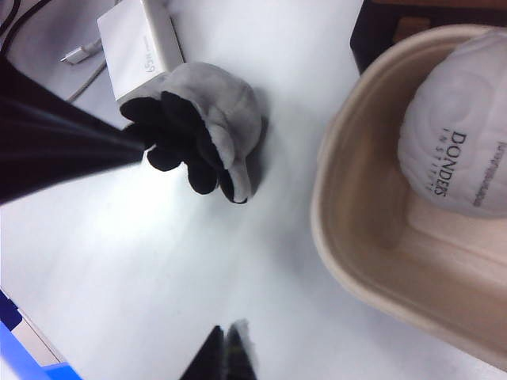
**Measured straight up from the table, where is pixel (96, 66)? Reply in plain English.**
It's 0 mm up.

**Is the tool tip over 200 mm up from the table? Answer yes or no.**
No

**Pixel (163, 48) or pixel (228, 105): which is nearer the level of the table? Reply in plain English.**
Pixel (163, 48) is lower.

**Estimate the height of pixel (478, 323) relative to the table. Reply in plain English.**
It's 37 mm up.

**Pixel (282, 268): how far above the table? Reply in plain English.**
Its height is 0 mm.

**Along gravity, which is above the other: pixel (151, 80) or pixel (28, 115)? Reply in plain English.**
It's pixel (28, 115).

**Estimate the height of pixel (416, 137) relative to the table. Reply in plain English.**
Its height is 56 mm.

